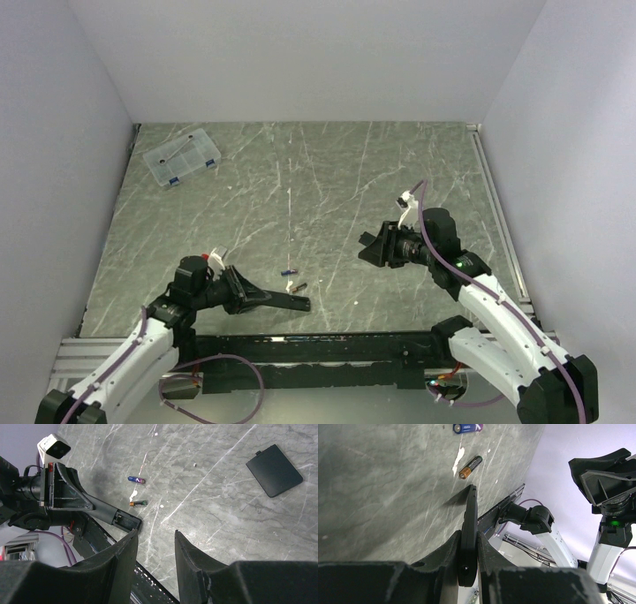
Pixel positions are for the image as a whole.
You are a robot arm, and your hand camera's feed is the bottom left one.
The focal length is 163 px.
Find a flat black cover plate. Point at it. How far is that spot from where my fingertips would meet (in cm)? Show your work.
Where the fingertips would meet: at (155, 533), depth ≈ 14.9 cm
Flat black cover plate: at (274, 470), depth ≈ 19.6 cm
Forward = object depth - fingertip depth = 19.6 - 14.9 = 4.7 cm
Right of the fingertips ≈ 14.3 cm
Down from the fingertips ≈ -7.0 cm
Total distance = √(forward² + right² + down²) = √(4.7² + 14.3² + (-7.0)²) = 16.6 cm
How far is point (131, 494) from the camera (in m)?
0.362
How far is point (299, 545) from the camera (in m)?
0.187
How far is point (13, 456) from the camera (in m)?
0.581
